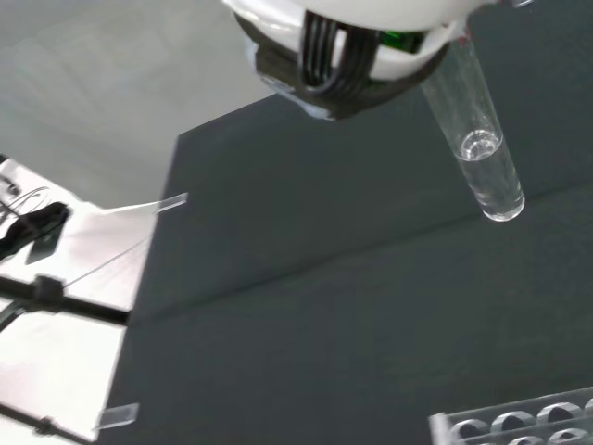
Give me the range from the camera to point x=372, y=343. Point x=372, y=343 lies at roughly 18.3 in from the camera.
For the log: distance between point x=532, y=22 and point x=8, y=209? From point x=532, y=22 to point x=8, y=209 it is 113.3 in.
Depth estimate for point x=171, y=375, please. Point x=171, y=375 is at a depth of 21.4 in.
In the actual world, point x=372, y=343 is how far from point x=181, y=331? As the crow flies, point x=372, y=343 to point x=181, y=331 is 8.4 in.
Tell me the distance between the camera and point x=165, y=154. The camera is separated from point x=165, y=154 by 64.5 in.
Where along the depth axis is point x=8, y=209, counting from the camera? The distance between the lens and point x=8, y=209 is 115.0 in.
depth of point x=532, y=22 Point x=532, y=22 appears at a camera distance of 25.1 in.
From the camera, how far is point x=181, y=331? The camera depth at point x=181, y=331 is 22.8 in.
